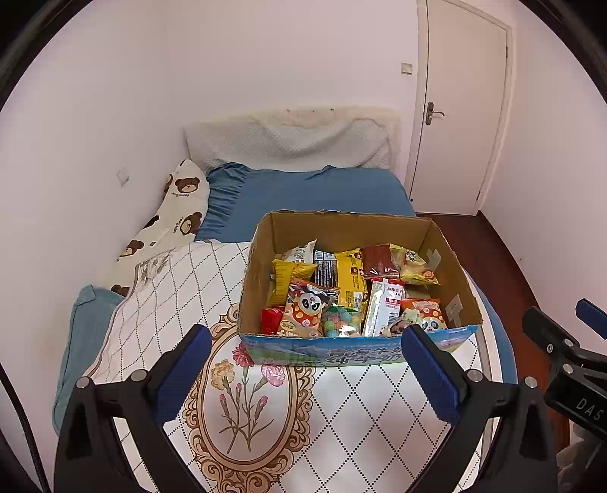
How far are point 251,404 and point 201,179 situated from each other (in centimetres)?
131.5

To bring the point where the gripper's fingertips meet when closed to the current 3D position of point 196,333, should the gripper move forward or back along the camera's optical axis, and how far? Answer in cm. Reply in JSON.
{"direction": "back", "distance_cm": 3.7}

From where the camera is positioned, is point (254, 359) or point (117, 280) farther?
point (117, 280)

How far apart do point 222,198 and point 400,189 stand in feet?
3.39

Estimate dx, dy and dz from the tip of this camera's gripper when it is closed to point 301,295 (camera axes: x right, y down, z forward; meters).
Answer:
(-0.004, 0.020, 0.192)

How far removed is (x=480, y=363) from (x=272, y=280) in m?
0.40

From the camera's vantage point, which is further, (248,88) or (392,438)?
(248,88)

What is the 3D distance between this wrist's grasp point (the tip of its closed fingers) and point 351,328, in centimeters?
21.1

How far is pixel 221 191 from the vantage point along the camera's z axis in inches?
51.63

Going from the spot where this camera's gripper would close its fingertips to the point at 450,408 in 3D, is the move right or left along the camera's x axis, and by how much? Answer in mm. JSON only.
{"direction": "right", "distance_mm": 51}

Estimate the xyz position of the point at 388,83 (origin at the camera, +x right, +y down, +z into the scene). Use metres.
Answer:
(0.528, -1.074, 1.088)

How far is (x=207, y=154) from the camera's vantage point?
1.41 meters

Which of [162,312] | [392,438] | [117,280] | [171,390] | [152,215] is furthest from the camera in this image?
[152,215]

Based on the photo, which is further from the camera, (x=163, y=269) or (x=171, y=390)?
(x=163, y=269)

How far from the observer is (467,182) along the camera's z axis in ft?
5.05

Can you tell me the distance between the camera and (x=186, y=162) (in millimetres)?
1232

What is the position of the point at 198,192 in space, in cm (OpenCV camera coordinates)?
(-59.8, -36.2, 119.8)

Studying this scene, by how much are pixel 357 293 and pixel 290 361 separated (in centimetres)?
14.8

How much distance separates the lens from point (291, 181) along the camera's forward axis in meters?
1.36

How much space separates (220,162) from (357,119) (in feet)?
3.13

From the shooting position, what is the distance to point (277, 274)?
36.2cm

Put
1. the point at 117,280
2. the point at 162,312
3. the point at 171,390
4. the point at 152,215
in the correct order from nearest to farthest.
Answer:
the point at 171,390 → the point at 162,312 → the point at 117,280 → the point at 152,215

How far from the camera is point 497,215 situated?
145.7cm

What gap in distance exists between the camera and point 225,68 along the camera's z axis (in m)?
1.03

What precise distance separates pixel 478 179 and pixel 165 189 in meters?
2.34

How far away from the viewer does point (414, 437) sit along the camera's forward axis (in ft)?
0.71

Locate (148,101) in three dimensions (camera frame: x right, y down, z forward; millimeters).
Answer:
(-886, -879, 888)
